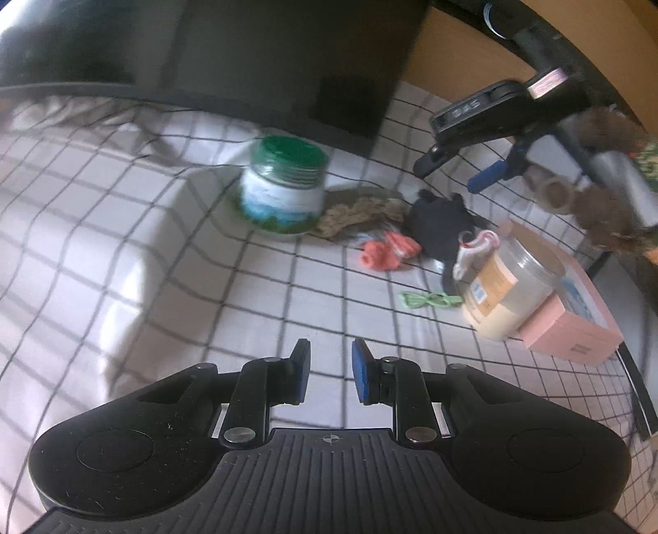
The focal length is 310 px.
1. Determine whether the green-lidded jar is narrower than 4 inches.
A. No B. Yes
B
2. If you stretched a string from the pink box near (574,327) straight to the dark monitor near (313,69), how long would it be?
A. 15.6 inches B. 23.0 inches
A
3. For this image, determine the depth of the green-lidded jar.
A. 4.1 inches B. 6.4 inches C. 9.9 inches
C
